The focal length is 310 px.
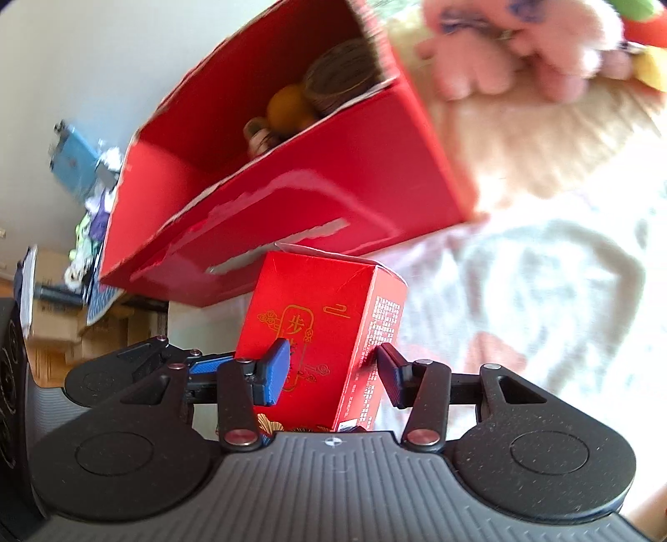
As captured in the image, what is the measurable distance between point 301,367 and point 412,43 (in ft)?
1.108

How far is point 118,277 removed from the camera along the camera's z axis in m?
0.225

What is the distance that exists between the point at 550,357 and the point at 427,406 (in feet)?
0.447

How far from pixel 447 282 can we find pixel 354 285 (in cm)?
8.7

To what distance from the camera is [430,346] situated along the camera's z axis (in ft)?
0.639

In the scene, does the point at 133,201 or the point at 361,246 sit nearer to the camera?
the point at 361,246

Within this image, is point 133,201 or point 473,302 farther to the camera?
point 133,201

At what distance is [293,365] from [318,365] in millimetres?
13

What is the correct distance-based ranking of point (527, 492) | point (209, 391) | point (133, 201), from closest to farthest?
point (527, 492) → point (209, 391) → point (133, 201)

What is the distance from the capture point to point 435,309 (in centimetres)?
19.9

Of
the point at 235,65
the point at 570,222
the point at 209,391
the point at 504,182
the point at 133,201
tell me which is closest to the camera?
the point at 209,391

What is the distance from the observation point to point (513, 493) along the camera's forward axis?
0.037 m

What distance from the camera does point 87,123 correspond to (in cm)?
60.9

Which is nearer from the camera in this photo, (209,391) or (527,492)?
(527,492)

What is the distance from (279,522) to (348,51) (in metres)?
0.323

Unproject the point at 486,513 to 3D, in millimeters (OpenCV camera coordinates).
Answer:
(24, 39, 34)

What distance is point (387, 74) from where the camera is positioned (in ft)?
0.325

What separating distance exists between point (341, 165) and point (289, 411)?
11.8cm

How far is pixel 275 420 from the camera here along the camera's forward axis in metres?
0.136

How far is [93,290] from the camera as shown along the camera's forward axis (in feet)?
2.368

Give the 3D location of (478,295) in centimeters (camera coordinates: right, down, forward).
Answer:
(9.2, 1.6, 18.5)

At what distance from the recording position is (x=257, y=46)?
0.745 ft

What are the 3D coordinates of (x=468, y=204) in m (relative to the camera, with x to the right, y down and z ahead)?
(0.094, -0.047, 0.202)
